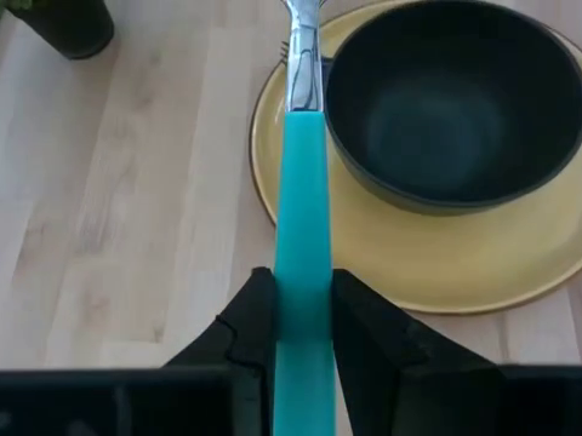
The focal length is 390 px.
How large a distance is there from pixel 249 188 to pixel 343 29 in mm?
168

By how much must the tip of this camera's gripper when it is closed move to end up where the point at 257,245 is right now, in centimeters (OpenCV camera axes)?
(-3.0, 0.1, 19.7)

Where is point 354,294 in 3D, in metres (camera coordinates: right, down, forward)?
(0.014, 0.017, 0.087)

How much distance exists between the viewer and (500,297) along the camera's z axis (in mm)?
267

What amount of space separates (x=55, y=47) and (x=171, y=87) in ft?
0.424

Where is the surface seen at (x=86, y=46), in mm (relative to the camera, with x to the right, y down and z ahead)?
(-204, -171, 379)

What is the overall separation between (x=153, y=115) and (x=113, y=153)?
5.1 cm

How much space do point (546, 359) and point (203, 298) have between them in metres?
0.237

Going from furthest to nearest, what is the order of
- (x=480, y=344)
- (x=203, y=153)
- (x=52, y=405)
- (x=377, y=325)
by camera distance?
(x=203, y=153) > (x=480, y=344) > (x=377, y=325) > (x=52, y=405)

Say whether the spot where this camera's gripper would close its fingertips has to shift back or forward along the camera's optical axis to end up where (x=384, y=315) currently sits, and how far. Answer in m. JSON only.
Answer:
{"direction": "back", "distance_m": 0.033}

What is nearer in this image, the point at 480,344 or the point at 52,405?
the point at 52,405

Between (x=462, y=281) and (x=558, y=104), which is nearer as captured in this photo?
(x=558, y=104)

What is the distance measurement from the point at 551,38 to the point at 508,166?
3.14 inches

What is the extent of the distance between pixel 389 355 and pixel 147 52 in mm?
412

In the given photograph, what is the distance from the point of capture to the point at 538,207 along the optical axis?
29.0cm

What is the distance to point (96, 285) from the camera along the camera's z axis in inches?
12.07

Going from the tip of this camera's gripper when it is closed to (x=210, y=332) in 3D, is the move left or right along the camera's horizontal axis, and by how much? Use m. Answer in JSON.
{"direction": "left", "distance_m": 0.018}

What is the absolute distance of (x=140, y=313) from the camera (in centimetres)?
29.6

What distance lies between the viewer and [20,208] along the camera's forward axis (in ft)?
1.112

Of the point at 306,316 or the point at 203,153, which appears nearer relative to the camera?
the point at 306,316

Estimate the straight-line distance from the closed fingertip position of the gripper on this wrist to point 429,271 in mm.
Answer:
197

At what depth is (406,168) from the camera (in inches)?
11.25

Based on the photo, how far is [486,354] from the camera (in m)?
0.265

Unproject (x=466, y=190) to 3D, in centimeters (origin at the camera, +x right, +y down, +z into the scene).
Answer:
(11.6, -1.8, 26.7)

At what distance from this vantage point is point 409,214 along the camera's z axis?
0.299 meters

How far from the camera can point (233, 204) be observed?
1.055ft

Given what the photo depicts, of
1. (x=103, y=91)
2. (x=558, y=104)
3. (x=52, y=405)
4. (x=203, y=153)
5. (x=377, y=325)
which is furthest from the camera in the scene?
(x=103, y=91)
